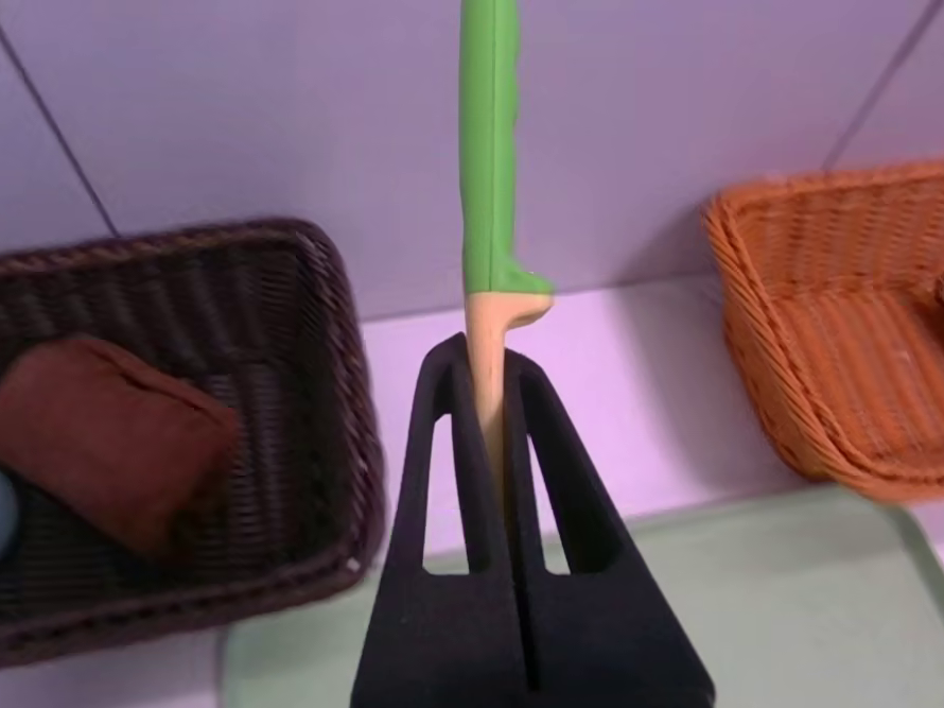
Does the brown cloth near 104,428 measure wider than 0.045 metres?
yes
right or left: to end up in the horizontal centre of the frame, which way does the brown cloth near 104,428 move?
right
